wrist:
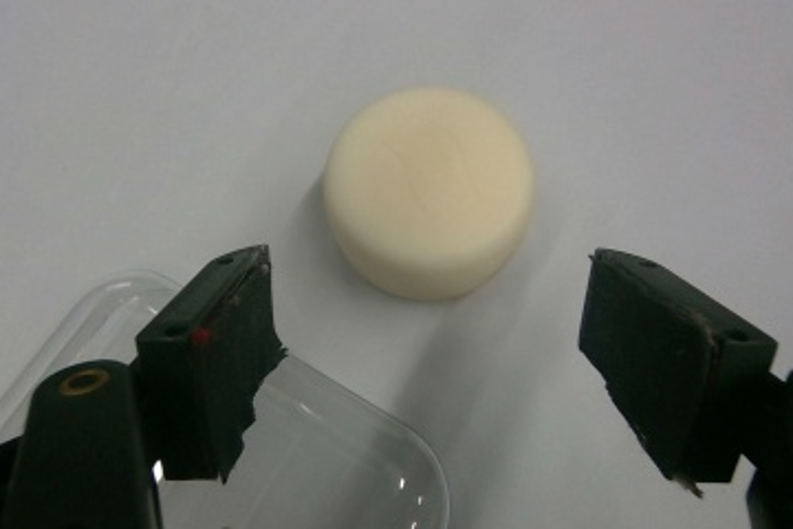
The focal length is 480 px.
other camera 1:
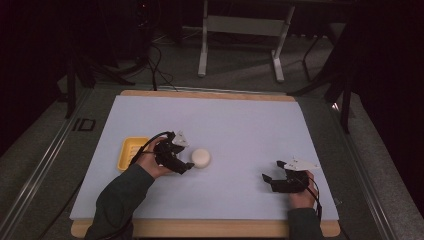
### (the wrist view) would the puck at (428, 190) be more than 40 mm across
Yep

